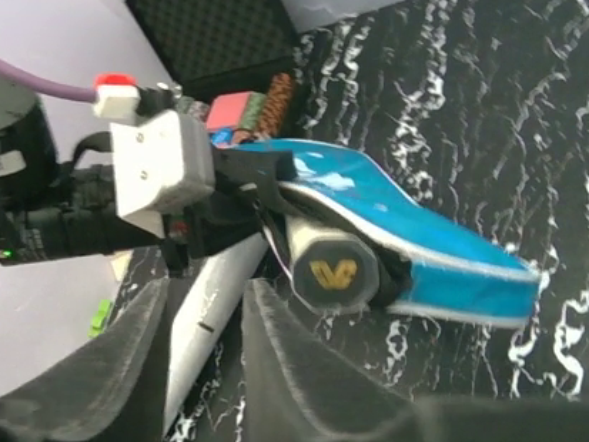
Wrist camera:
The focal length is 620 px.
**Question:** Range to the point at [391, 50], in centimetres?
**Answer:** Close to 90.9 centimetres.

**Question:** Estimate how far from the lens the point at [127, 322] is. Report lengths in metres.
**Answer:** Approximately 0.110 metres.

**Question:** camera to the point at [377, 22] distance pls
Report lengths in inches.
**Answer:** About 37.6 inches from the camera.

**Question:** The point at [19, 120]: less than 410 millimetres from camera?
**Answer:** yep

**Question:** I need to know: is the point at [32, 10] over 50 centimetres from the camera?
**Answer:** yep

